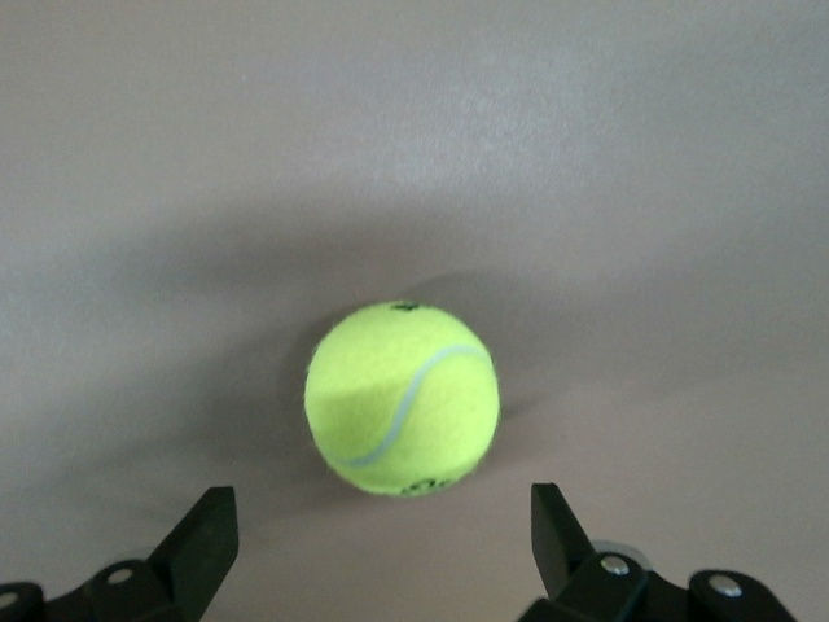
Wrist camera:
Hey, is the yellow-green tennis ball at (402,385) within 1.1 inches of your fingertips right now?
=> no
